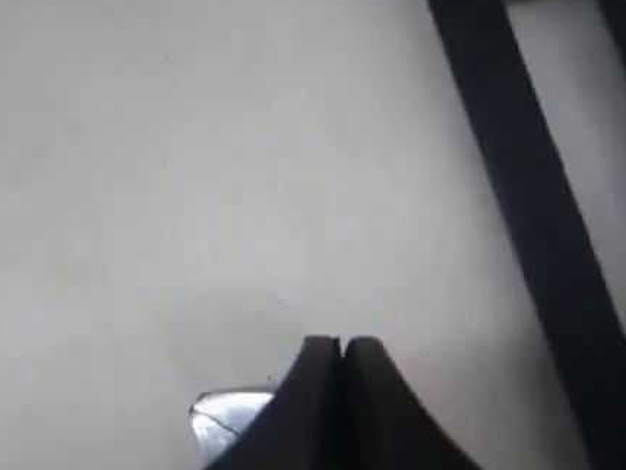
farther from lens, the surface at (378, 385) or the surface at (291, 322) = surface at (291, 322)
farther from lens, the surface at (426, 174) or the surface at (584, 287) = surface at (426, 174)
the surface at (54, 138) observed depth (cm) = 19.1
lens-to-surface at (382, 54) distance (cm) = 18.1
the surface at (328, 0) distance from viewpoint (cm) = 18.4
